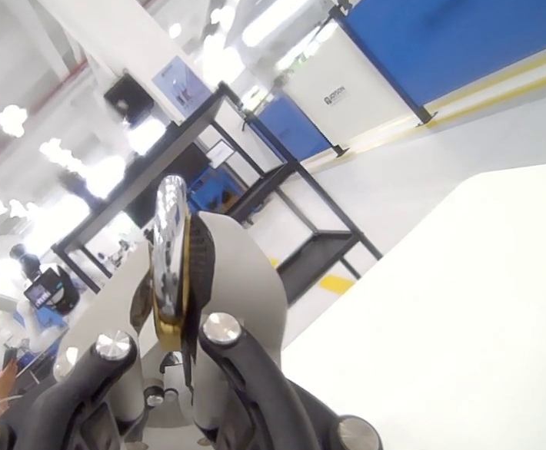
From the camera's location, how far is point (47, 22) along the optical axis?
348.6 centimetres

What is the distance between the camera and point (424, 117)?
3.194 meters

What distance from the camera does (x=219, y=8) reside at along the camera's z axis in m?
5.236

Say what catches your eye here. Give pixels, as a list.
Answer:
- key (167, 259)

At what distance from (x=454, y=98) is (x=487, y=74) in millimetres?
441

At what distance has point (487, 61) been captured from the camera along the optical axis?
2503mm

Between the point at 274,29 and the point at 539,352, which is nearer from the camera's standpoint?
the point at 539,352

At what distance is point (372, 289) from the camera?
60.3 cm

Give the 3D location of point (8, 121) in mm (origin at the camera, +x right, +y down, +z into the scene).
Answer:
(-3211, -1323, 3996)

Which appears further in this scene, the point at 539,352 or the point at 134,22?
the point at 134,22

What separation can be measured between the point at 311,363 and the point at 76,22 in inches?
122.15

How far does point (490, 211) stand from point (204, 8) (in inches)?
217.77

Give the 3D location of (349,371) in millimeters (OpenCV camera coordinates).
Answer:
(95, 181, 480)

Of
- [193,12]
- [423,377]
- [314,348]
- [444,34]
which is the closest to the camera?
[423,377]

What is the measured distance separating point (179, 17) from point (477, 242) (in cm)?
536.2

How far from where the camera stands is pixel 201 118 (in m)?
1.149

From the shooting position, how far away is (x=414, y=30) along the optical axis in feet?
8.657

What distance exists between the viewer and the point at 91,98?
4.701 meters
